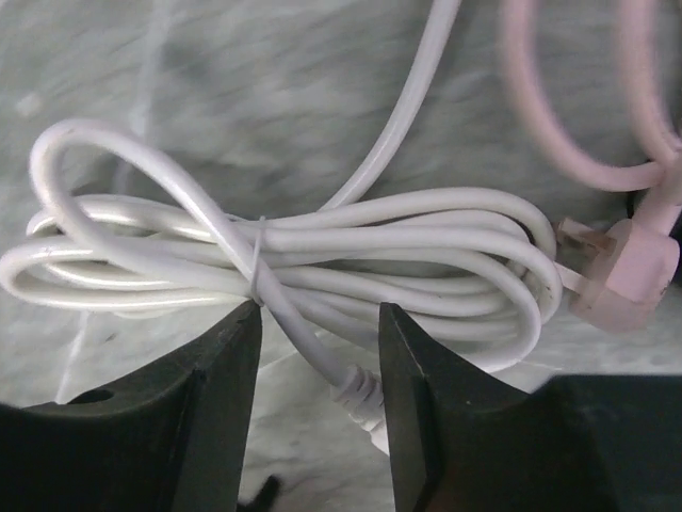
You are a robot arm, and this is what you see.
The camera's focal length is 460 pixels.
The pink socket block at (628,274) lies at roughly 5.5 inches from the camera.
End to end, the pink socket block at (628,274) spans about 1.3 inches.
